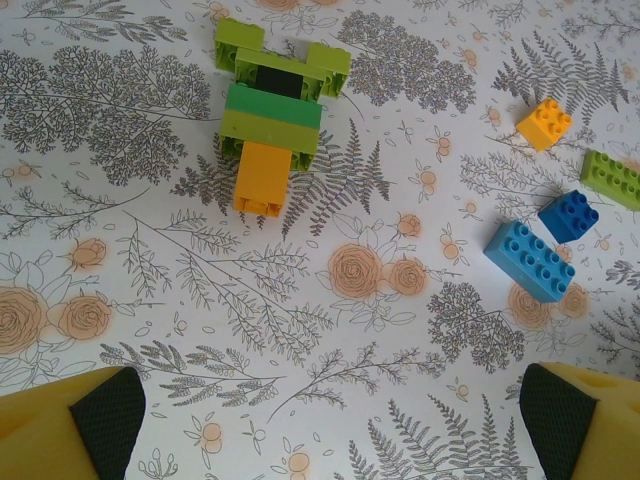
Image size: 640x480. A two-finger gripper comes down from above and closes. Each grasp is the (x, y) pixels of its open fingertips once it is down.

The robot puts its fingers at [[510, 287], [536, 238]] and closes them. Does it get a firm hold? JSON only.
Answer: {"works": true}

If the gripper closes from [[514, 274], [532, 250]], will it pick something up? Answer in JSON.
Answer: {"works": false, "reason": "too_narrow"}

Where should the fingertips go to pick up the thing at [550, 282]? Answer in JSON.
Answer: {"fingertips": [[483, 226], [566, 297]]}

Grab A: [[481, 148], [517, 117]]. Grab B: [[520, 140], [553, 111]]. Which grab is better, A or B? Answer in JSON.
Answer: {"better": "B", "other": "finger_hits_object"}

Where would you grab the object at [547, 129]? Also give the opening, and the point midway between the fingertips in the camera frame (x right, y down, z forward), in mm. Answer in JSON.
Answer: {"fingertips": [[504, 122], [570, 131]], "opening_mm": 70, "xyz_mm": [191, -101, 343]}

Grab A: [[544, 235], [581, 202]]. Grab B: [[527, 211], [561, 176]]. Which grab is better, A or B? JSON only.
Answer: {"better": "A", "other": "slips"}

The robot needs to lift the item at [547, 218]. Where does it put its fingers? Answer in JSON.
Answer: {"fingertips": [[548, 190], [579, 245]]}

